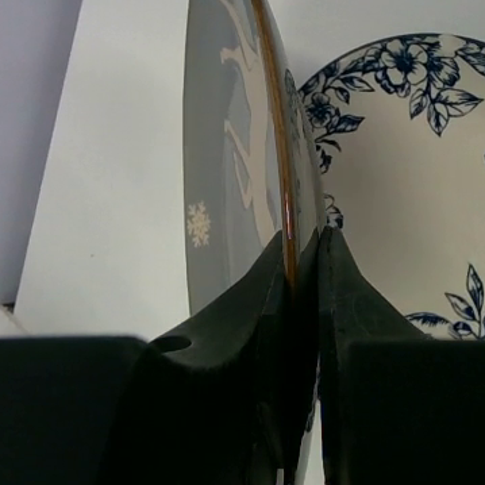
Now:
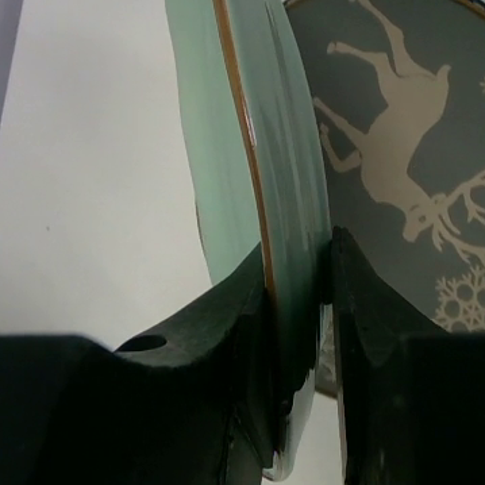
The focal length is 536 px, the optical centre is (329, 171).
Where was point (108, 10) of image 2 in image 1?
[157, 48]
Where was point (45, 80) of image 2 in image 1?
[93, 111]
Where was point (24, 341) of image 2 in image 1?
on the gripper
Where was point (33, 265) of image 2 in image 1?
[76, 290]
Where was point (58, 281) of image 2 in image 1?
[101, 308]
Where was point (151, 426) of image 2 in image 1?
on the gripper
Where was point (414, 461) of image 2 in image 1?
on the gripper
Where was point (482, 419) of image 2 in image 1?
on the gripper
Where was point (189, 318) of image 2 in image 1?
on the gripper
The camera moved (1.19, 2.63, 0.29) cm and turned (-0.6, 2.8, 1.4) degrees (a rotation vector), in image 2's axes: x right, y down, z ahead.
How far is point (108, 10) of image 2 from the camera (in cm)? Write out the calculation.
Match in image 1: (157, 48)
Lens distortion: small
With the camera's turn undone = (157, 48) rotated by (0.6, -2.8, -1.4) degrees = (124, 45)
Disparity in y = 45 - 10 = 35 px
Pixels from centre = 45 - 171 = -126 px
Depth = (focal length × move down - pixels from centre × move ahead) / disparity = (536 × 2.63 - (-126) × 0.29) / 35 = (1409.68 - (-36.54)) / 35 = 1446.22 / 35 = 41.3 cm
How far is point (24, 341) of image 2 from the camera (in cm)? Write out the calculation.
Match in image 1: it moves with the camera, so can't triangulate
Depth by eye ≈ 3.5 cm
